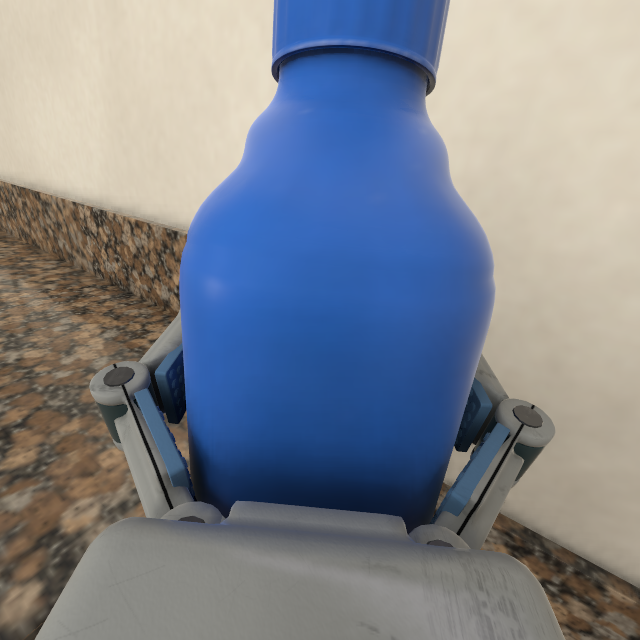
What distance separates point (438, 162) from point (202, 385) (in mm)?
79

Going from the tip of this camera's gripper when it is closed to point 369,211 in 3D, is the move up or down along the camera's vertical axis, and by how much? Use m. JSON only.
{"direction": "up", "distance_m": 0.028}

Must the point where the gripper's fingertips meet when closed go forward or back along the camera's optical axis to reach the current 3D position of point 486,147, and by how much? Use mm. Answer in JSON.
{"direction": "forward", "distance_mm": 140}

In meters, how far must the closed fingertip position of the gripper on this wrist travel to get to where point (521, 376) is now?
0.273

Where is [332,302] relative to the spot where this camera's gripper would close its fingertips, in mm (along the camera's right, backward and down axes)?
(0, 80, -10)

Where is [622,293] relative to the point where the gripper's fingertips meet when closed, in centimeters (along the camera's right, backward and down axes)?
(24.3, -12.0, -2.9)

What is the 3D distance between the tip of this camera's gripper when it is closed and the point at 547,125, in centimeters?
26.6

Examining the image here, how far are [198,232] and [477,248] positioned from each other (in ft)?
0.191

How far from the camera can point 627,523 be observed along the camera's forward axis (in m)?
0.303

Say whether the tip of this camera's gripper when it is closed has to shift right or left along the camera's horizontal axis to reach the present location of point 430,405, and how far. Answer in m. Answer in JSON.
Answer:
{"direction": "right", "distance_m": 0.021}

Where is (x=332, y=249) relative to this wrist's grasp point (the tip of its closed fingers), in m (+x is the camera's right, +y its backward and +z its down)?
(0.000, 0.079, -0.020)

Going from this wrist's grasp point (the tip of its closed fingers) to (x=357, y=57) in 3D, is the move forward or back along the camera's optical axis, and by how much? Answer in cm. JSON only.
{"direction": "back", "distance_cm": 4.7}

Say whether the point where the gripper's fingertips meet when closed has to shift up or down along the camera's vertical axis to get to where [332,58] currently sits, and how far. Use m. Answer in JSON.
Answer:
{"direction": "up", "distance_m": 0.082}

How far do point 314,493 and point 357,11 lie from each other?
12.2 cm

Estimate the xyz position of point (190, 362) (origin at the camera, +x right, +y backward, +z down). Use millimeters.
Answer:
(-30, -73, 10)

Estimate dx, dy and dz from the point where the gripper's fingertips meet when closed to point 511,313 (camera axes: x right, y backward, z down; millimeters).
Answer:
(182, -168, -14)

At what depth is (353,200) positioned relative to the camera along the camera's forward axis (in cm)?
6.2

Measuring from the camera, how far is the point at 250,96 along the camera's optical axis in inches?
15.37

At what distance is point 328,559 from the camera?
0.155 feet

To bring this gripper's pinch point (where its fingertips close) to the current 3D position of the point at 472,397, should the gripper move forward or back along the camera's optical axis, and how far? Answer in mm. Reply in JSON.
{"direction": "back", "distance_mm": 36}
